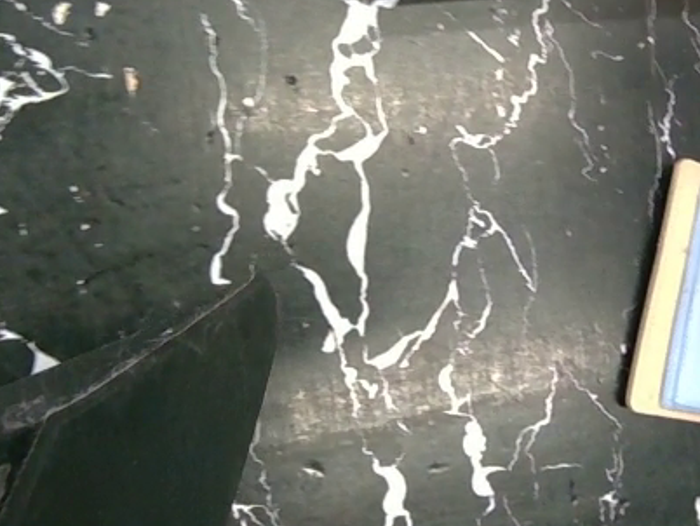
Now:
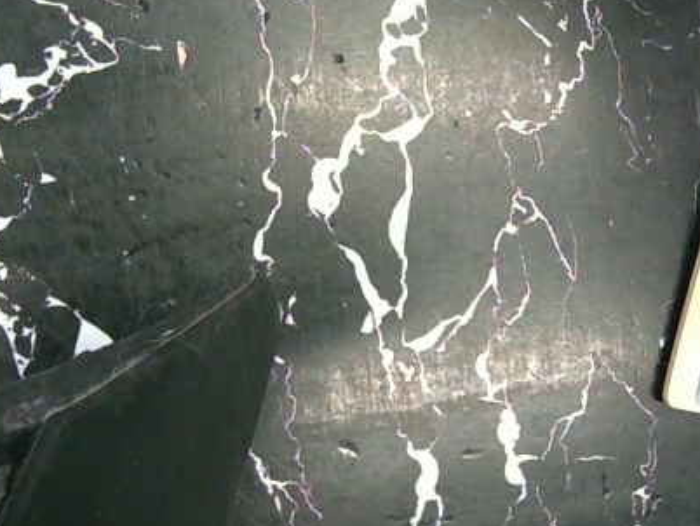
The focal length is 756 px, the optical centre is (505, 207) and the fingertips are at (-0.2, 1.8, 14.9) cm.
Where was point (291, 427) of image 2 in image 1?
[255, 450]
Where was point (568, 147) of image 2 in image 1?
[523, 159]
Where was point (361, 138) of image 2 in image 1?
[316, 158]
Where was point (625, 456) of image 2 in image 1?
[592, 463]
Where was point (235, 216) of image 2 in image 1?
[192, 241]
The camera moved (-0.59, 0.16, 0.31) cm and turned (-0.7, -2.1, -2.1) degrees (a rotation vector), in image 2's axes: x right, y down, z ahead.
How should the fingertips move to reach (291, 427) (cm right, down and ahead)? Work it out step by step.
Same point in image 1: (255, 450)
Lens distortion: small, but there's too little parallax to triangulate reliably
Depth ≈ 25.5 cm
Right of the camera = (x - centre x) · depth / focal length = (291 - 505) · 25.5 / 756 = -7.2 cm
Down from the camera = (y - centre y) · depth / focal length = (427 - 207) · 25.5 / 756 = 7.4 cm
From the fingertips = (right, down, depth) - fingertips = (-7.2, 7.4, 25.5) - (-0.2, 1.8, 14.9) = (-7.0, 5.6, 10.6) cm
Between the fingers? no
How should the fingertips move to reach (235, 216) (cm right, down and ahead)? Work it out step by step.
Same point in image 1: (192, 241)
Lens distortion: small, but there's too little parallax to triangulate reliably
Depth ≈ 25.0 cm
Right of the camera = (x - centre x) · depth / focal length = (235 - 505) · 25.0 / 756 = -8.9 cm
Down from the camera = (y - centre y) · depth / focal length = (216 - 207) · 25.0 / 756 = 0.3 cm
From the fingertips = (right, down, depth) - fingertips = (-8.9, 0.3, 25.0) - (-0.2, 1.8, 14.9) = (-8.7, -1.5, 10.1) cm
Between the fingers? no
